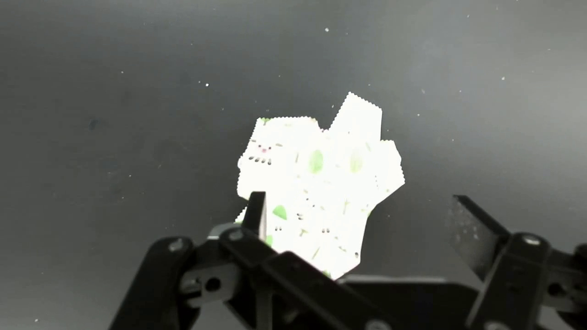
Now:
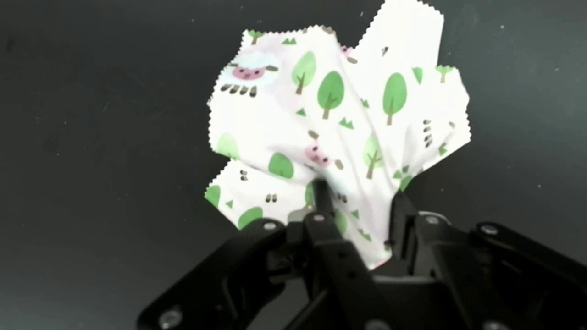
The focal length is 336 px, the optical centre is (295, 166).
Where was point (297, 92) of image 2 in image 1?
[295, 161]
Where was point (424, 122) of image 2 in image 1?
[375, 176]
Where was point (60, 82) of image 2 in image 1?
[128, 149]
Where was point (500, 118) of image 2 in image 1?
[422, 170]
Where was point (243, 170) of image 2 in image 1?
hidden
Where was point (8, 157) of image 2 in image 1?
[84, 201]
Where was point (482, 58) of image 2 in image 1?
[407, 133]
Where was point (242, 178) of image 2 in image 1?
hidden
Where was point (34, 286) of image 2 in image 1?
[97, 295]
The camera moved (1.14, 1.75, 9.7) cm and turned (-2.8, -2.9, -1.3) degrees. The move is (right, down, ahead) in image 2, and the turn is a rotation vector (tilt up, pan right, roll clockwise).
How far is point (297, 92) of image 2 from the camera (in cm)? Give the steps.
Match in image 1: (295, 161)
Lens distortion: small
With the camera's turn undone = (295, 161) rotated by (2.8, 2.9, 1.3) degrees = (312, 145)
Disparity in y = 145 - 92 = 53 px
Pixels from centre = 145 - 166 = -21 px
Depth = (focal length * move down - pixels from centre * move ahead) / disparity = (336 * 1.75 - (-21) * 9.7) / 53 = (588 - (-203.7)) / 53 = 791.7 / 53 = 14.9 cm
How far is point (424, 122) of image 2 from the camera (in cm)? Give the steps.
Match in image 1: (375, 176)
Lens distortion: small
With the camera's turn undone = (375, 176) rotated by (2.8, 2.9, 1.3) degrees = (393, 162)
Disparity in y = 162 - 122 = 40 px
Pixels from centre = 162 - 166 = -4 px
Depth = (focal length * move down - pixels from centre * move ahead) / disparity = (336 * 1.75 - (-4) * 9.7) / 40 = (588 - (-38.8)) / 40 = 626.8 / 40 = 15.7 cm
